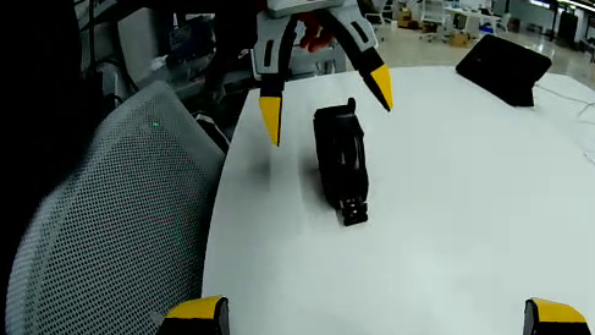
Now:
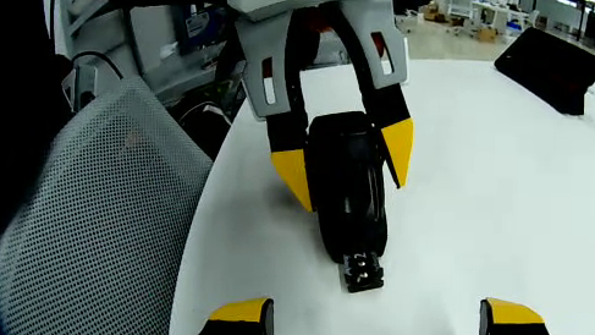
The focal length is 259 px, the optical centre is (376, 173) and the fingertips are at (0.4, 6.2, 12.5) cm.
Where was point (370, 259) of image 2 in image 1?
[357, 201]
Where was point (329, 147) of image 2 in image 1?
[328, 124]
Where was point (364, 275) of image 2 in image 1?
[354, 212]
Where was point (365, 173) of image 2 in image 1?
[353, 138]
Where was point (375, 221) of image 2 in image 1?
[360, 172]
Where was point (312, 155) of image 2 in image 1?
[320, 129]
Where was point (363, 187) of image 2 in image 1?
[353, 147]
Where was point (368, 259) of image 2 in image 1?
[356, 202]
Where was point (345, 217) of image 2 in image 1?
[341, 167]
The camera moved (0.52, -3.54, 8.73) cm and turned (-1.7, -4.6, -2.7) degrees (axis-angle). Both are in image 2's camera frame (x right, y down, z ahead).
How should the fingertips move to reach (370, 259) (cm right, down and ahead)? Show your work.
Same point in image 1: (357, 201)
Lens distortion: small
Without the rotation = (357, 201) rotated by (1.7, 4.6, 2.7) degrees = (377, 193)
Parallax in y = 193 - 259 = -66 px
Pixels from centre = 193 - 173 = 20 px
Depth = (focal length * move down - pixels from centre * move ahead) / parallax = (259 * (-3.54) - 20 * 8.73) / (-66) = (-916.86 - 174.6) / (-66) = -1091.46 / (-66) = 16.5 cm
Right of the camera: about -0.4 cm
Down from the camera: about 5.7 cm
From the fingertips = (right, down, depth) - fingertips = (-0.4, 5.7, 16.5) - (0.4, 6.2, 12.5) = (-0.8, -0.5, 4.0) cm
If I closed now, would that point be between the fingertips? no
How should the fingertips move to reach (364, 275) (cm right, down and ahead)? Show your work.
Same point in image 1: (354, 212)
Lens distortion: small
Without the rotation = (354, 212) rotated by (1.7, 4.6, 2.7) degrees = (373, 203)
Parallax in y = 203 - 275 = -72 px
Pixels from centre = 203 - 173 = 30 px
Depth = (focal length * move down - pixels from centre * move ahead) / parallax = (259 * (-3.54) - 30 * 8.73) / (-72) = (-916.86 - 261.9) / (-72) = -1178.76 / (-72) = 16.4 cm
Right of the camera: about -0.8 cm
Down from the camera: about 6.8 cm
From the fingertips = (right, down, depth) - fingertips = (-0.8, 6.8, 16.4) - (0.4, 6.2, 12.5) = (-1.2, 0.6, 3.9) cm
If I closed now, would that point be between the fingertips? no
